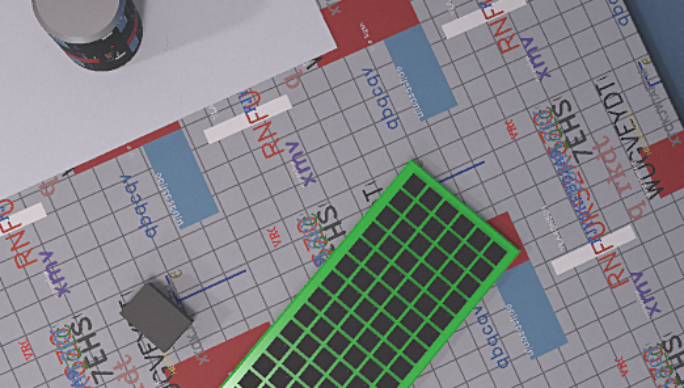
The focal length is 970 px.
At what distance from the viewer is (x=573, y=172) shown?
2.953 ft

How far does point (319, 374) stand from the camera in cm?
85.0

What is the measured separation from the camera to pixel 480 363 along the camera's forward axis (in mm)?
877

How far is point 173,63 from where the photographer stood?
2.895ft

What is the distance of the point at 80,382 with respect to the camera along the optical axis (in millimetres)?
851

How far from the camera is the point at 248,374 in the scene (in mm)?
845

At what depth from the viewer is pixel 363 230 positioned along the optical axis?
0.867 meters

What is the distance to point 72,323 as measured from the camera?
2.807 ft

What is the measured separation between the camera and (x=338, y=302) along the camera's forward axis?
860mm
